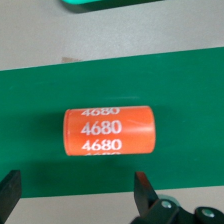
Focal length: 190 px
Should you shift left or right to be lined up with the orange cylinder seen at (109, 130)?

right

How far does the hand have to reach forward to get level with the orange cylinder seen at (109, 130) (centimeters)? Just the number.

0.6

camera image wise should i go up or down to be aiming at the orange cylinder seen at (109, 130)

up

